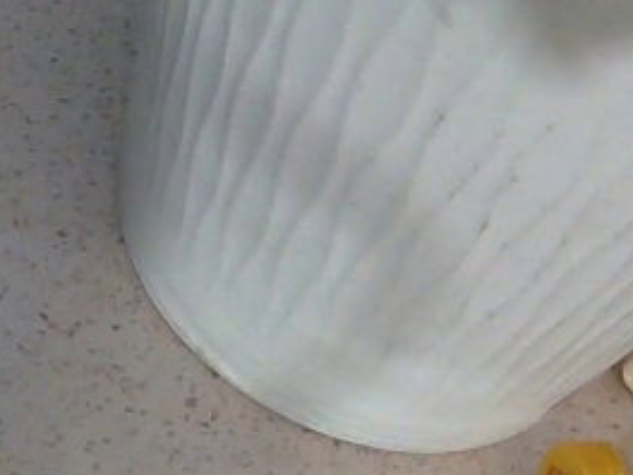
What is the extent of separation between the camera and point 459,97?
211 millimetres

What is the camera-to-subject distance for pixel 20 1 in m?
0.43

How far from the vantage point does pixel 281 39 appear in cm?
23.0

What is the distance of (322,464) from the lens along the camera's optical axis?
329 mm

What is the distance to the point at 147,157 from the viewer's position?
313 mm

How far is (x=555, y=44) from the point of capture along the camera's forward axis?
193 millimetres

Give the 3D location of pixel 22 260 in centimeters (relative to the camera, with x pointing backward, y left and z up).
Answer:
(-34.3, 10.8, -0.9)

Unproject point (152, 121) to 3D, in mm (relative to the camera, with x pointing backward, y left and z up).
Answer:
(-304, 53, 38)

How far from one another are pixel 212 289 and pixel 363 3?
0.431ft

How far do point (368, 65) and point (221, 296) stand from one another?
117mm

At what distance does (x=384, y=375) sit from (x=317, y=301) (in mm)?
37

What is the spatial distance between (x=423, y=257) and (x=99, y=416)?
131 millimetres

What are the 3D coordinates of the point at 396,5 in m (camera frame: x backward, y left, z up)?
(-0.203, -0.017, 0.050)

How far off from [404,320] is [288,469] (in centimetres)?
8.2

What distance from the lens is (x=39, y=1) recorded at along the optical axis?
43.4 centimetres

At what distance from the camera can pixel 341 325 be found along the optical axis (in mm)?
286

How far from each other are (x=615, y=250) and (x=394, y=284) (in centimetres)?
6.0

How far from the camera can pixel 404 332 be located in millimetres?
279
